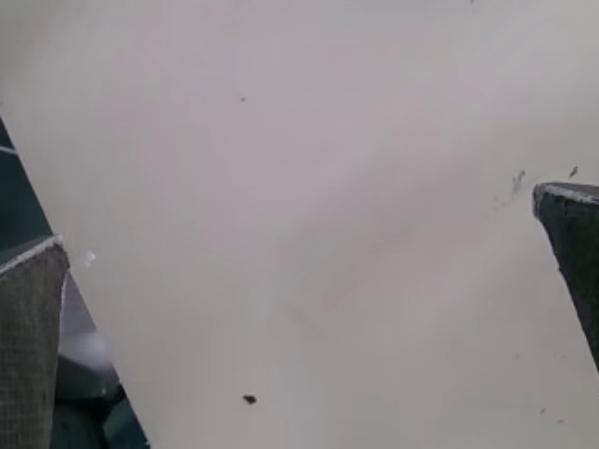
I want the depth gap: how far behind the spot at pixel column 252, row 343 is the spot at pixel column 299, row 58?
0.028 m
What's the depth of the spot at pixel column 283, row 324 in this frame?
0.188 m
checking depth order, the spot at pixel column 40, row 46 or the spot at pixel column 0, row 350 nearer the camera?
The spot at pixel column 0, row 350
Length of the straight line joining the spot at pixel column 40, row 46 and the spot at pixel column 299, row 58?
0.119 m
